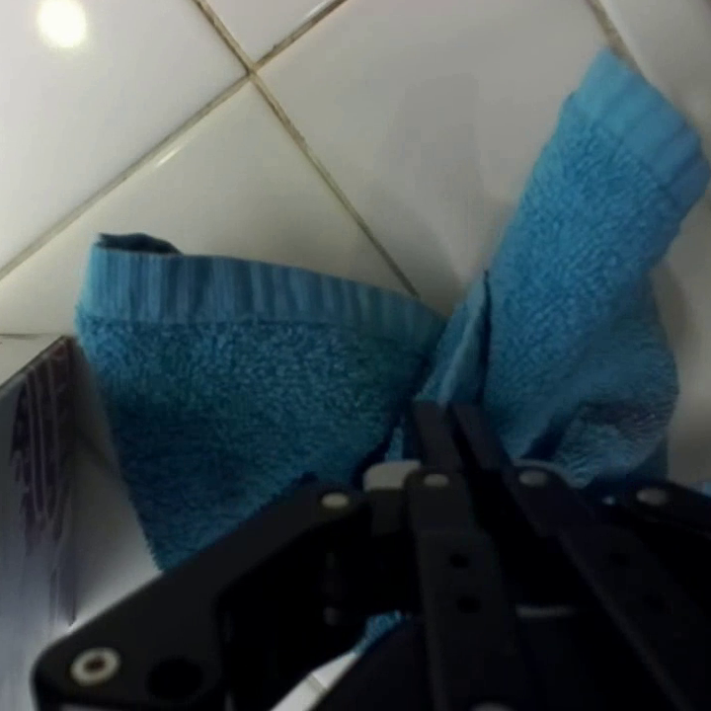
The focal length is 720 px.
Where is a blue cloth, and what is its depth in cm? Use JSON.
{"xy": [264, 361], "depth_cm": 17.5}
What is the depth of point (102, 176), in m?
0.215
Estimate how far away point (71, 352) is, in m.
0.212
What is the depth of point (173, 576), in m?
0.102
